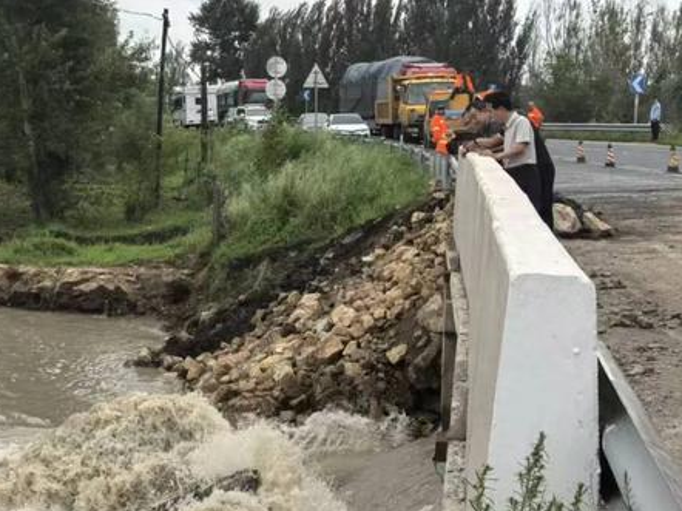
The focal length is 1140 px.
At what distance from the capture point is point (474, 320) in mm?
6148

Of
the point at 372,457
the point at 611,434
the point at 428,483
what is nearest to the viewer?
the point at 611,434

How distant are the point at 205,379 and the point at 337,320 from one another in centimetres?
238

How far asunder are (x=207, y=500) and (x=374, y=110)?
37.9m

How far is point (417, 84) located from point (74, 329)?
20343 mm

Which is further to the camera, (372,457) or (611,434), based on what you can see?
(372,457)

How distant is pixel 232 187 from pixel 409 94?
13982mm

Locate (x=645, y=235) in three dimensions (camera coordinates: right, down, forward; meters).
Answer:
(3.70, -0.24, 13.92)

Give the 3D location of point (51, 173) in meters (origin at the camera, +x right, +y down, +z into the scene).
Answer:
(-8.01, -2.26, 31.62)

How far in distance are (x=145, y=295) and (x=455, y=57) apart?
4918cm

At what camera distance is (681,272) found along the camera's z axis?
432 inches

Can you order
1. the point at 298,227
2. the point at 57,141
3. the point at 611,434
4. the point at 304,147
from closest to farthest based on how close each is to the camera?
the point at 611,434, the point at 298,227, the point at 304,147, the point at 57,141

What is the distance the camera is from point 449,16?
71184 mm

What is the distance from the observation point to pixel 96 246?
27.9 meters

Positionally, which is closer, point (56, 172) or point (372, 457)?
point (372, 457)

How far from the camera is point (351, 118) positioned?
44.9m

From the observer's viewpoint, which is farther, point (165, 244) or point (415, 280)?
point (165, 244)

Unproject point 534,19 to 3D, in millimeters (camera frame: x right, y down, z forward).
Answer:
(13309, -16227, 78509)

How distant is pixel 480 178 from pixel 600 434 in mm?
4557

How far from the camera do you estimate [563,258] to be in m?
3.92

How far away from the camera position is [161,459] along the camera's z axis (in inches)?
419

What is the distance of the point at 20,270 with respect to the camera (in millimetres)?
24571

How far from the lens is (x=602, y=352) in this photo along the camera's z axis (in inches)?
178
